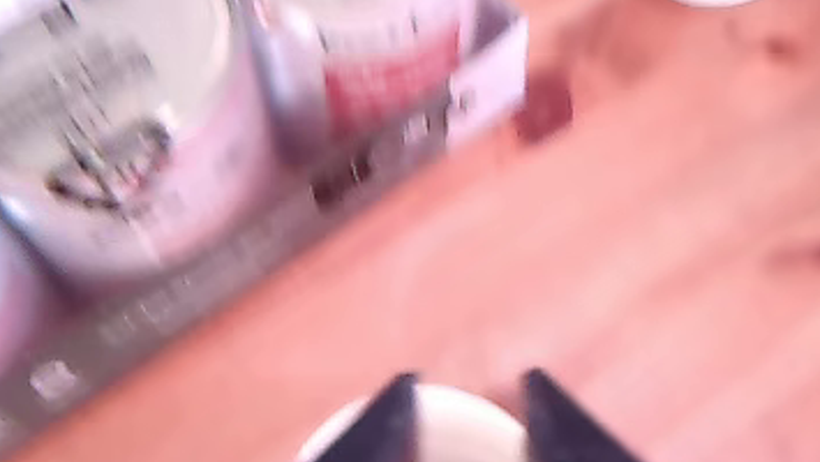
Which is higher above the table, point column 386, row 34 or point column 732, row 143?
Point column 386, row 34
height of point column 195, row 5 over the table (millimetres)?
120 mm
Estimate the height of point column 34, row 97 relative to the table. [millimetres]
120 mm
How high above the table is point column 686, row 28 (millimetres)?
0 mm
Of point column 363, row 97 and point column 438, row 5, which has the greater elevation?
Point column 438, row 5
